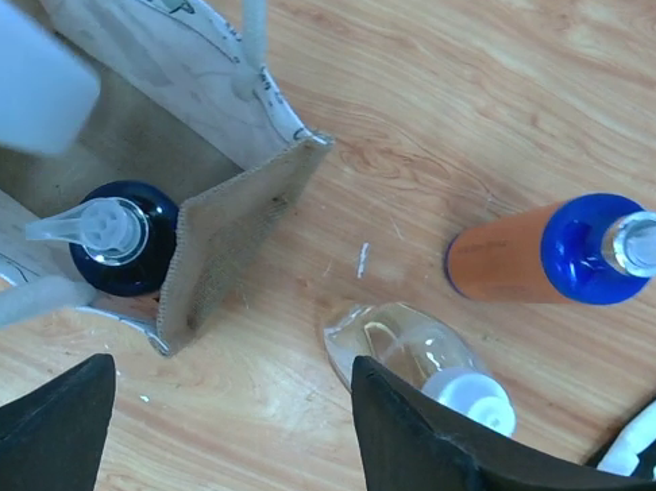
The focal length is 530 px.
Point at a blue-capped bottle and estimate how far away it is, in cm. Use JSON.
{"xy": [591, 248], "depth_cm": 24.1}
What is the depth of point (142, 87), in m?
0.370
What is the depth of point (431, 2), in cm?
38.4
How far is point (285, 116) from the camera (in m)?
0.230
